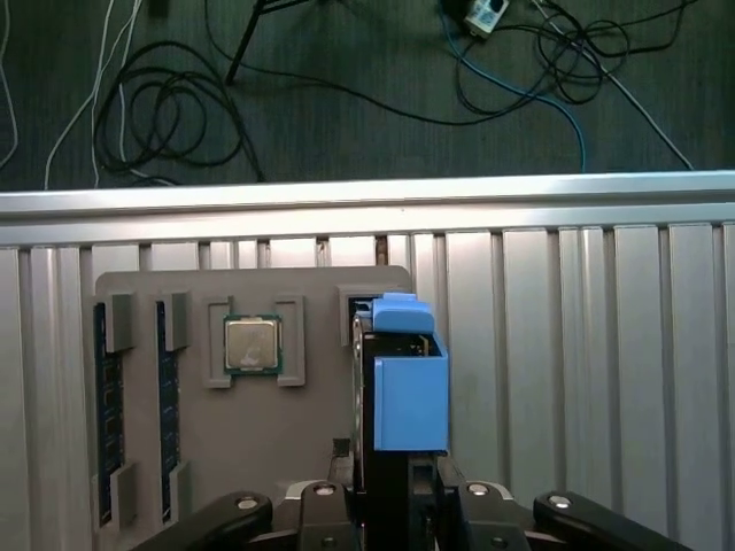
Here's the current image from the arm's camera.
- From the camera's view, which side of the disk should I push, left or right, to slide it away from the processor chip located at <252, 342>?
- Left.
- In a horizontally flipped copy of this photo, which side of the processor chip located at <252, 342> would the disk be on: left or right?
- Left.
